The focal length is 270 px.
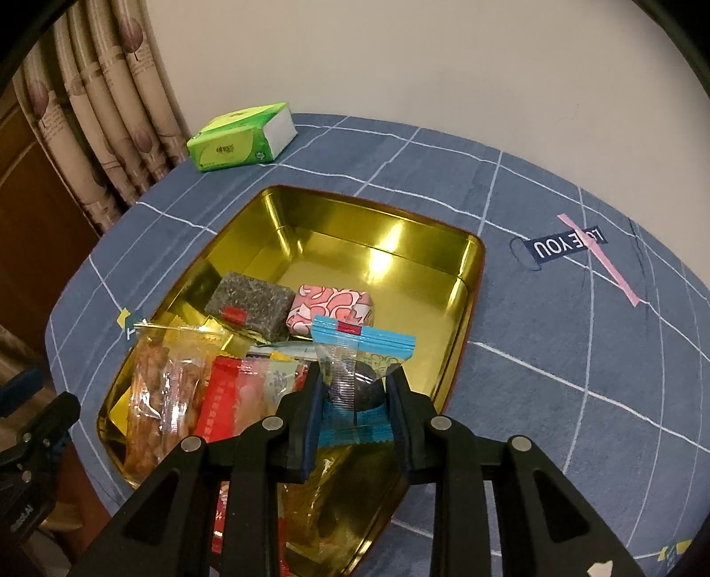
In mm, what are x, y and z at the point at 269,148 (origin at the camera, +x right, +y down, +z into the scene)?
(-108, -196, 301)

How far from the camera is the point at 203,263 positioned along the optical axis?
17.5cm

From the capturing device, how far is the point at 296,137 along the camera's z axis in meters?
0.35

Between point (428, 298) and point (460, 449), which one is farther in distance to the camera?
point (428, 298)

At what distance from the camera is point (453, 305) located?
18.7 centimetres

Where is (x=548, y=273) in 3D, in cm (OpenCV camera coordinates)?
(17.2, -2.4, 19.5)

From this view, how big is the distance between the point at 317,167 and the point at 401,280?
191 millimetres

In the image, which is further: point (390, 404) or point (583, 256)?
point (583, 256)

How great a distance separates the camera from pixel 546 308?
0.18 meters

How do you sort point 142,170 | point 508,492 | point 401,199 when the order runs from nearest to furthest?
point 508,492 → point 401,199 → point 142,170

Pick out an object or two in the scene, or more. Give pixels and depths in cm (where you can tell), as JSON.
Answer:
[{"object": "open gold tin", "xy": [475, 274]}, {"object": "blue checked tablecloth", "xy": [555, 355], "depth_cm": 15.8}, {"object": "red packet", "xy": [218, 400], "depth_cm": 11.6}, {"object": "pink packet", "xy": [329, 306], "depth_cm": 16.6}, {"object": "dark round sweet", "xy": [350, 350], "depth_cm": 10.8}, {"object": "grey block", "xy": [248, 302], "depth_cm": 17.1}]

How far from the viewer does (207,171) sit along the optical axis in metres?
0.34

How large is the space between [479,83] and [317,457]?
427mm

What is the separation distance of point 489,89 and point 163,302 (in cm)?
42.6

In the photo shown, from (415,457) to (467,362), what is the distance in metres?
0.12

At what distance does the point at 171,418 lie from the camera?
0.347ft

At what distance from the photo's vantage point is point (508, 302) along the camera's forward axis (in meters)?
0.18

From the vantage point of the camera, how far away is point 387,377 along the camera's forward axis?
0.351 feet
